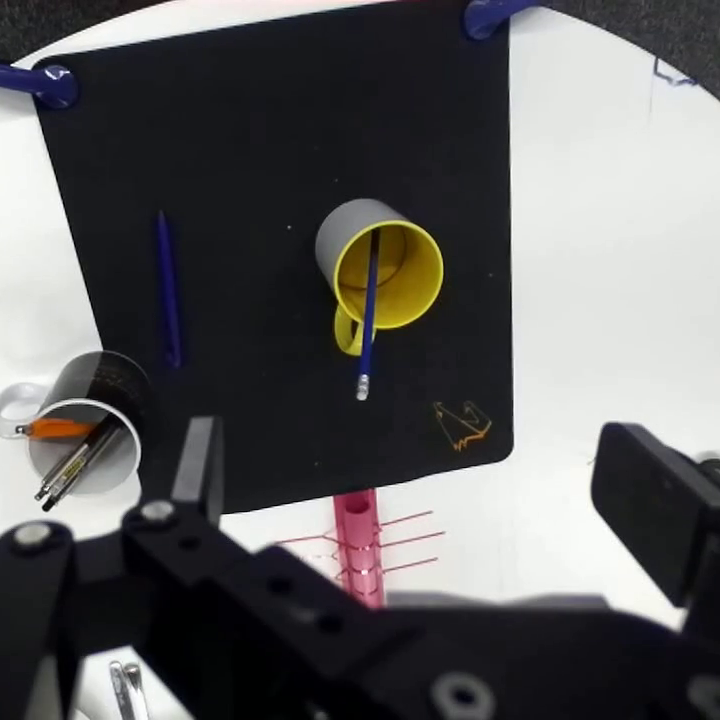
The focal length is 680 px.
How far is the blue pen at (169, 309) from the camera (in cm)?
60.1
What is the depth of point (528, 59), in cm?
54.4
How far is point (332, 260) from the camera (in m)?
0.51
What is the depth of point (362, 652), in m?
0.08
